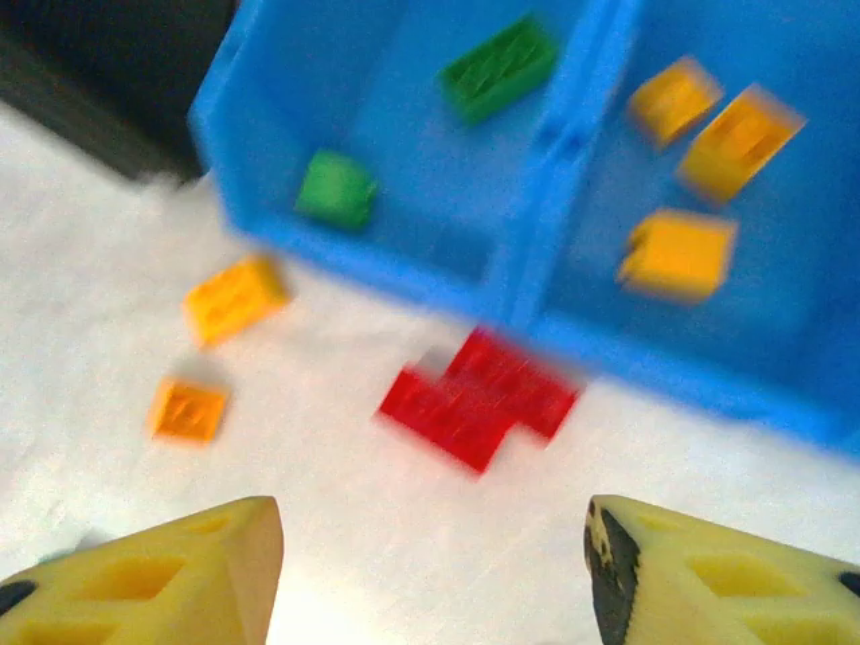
Should someone who says the yellow brick @ (667, 106) appears right of the gripper in the wrist camera view be corrected?
no
Sweeping your eyes left to right across the picture, which one do you see second, the yellow-orange lego @ (747, 133) or the green lego @ (515, 61)?
the yellow-orange lego
Would pushing the green lego @ (515, 61) to the right, as seen from the camera, move it toward the yellow brick @ (667, 106)?
yes
If the left side of the image is trimmed away right up to the gripper, is the yellow-orange lego @ (747, 133) removed?
no
